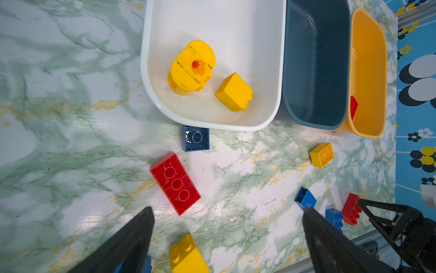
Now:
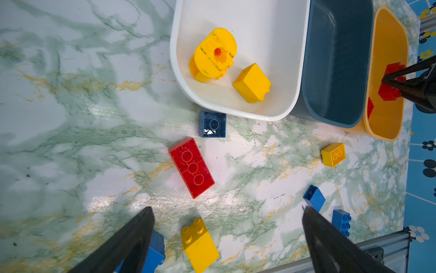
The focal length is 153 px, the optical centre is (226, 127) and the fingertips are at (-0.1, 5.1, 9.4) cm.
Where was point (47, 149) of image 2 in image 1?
[16, 180]
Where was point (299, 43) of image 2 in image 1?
[278, 49]
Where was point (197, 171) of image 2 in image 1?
[181, 187]
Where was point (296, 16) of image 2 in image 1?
[273, 22]
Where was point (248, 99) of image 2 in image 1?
[232, 108]
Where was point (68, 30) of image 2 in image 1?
[33, 52]
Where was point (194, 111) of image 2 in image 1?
[177, 125]
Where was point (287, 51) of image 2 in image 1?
[267, 59]
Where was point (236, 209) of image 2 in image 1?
[226, 220]
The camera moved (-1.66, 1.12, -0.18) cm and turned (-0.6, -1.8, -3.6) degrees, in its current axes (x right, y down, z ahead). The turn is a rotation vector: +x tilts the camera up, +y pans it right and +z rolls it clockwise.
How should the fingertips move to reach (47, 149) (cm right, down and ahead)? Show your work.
Match in image 1: (16, 180)
Lens distortion: small
With the camera's turn undone = (16, 180) rotated by (0.6, 1.8, 3.6) degrees = (27, 164)
Disparity in x = 27 - 47 = -20 px
Pixels from centre = 27 - 226 = -199 px
Depth = (focal length * move right - pixels from centre * move ahead) / disparity = (153 * (-1.66) - (-199) * (-0.18)) / (-20) = (-253.98 - 35.82) / (-20) = -289.8 / (-20) = 14.5 cm
Right of the camera: about -17.1 cm
Down from the camera: about 2.0 cm
Offset = (right, down, depth) - fingertips = (-17.1, 2.0, 14.5) - (-0.1, 5.1, 9.4) = (-17.0, -3.1, 5.1) cm
Between the fingers? no
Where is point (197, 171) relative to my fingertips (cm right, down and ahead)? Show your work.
Match in image 1: (181, 187)
Lens distortion: small
With the camera's turn undone = (181, 187) rotated by (0.6, 1.8, 3.6) degrees = (183, 182)
Disparity in x = 183 - 197 = -14 px
Pixels from centre = 183 - 226 = -43 px
Depth = (focal length * move right - pixels from centre * move ahead) / disparity = (153 * (-1.66) - (-43) * (-0.18)) / (-14) = (-253.98 - 7.74) / (-14) = -261.72 / (-14) = 18.7 cm
Right of the camera: about -3.6 cm
Down from the camera: about 5.1 cm
Offset = (right, down, depth) - fingertips = (-3.6, 5.1, 18.7) - (-0.1, 5.1, 9.4) = (-3.5, 0.0, 9.3) cm
Between the fingers? no
